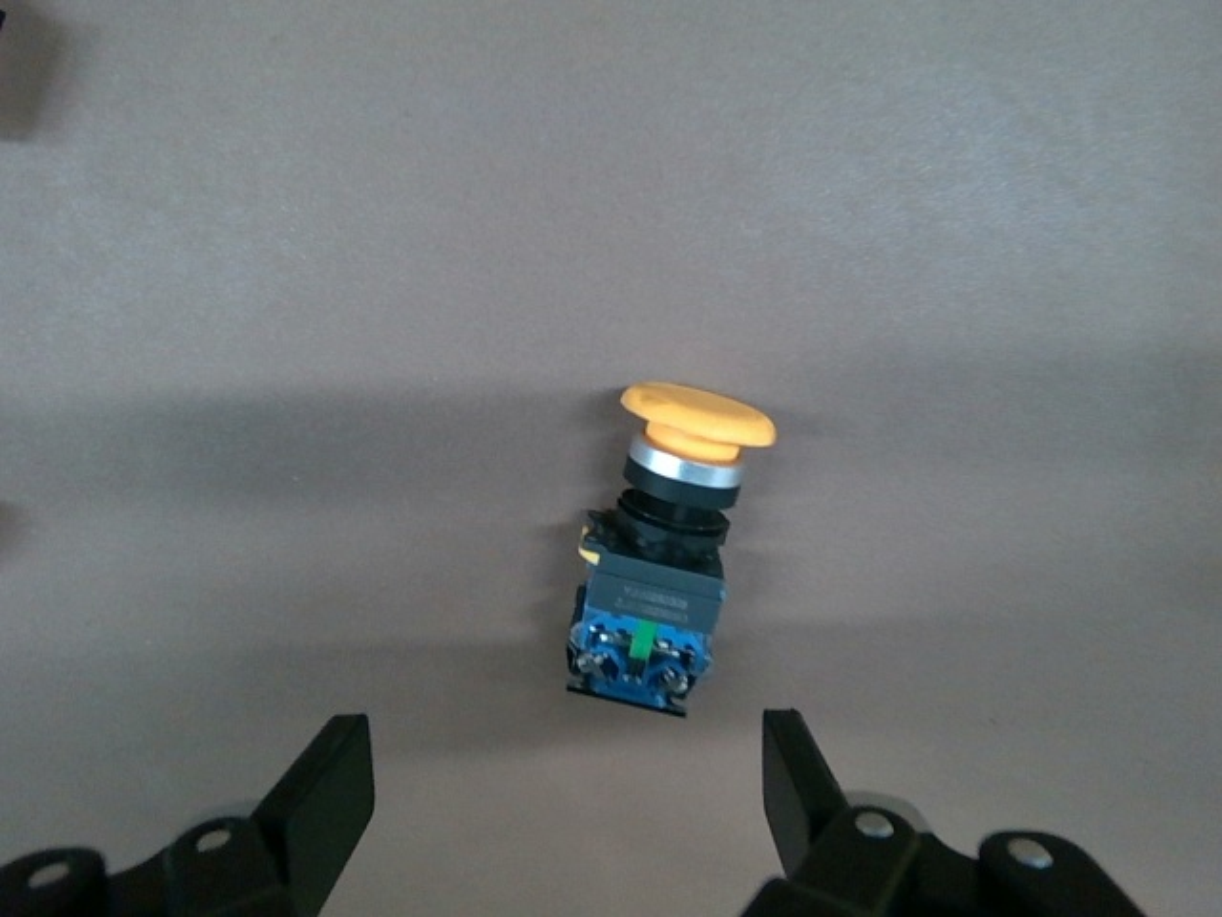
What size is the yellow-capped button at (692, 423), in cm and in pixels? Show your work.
True span: about 3.7 cm
Opposite edges: (625, 407), (773, 444)
Apparent span = sqrt((773 - 625)^2 + (444 - 407)^2) = 153 px
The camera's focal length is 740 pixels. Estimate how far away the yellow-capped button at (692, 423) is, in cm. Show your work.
Depth = focal length * true span / apparent span = 740 * 3.7 / 153 = 17.9 cm
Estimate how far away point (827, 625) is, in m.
0.22
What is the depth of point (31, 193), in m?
0.20
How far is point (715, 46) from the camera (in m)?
0.19
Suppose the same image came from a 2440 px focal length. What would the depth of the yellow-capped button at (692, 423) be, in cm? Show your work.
Depth = focal length * true span / apparent span = 2440 * 3.7 / 153 = 59.0 cm
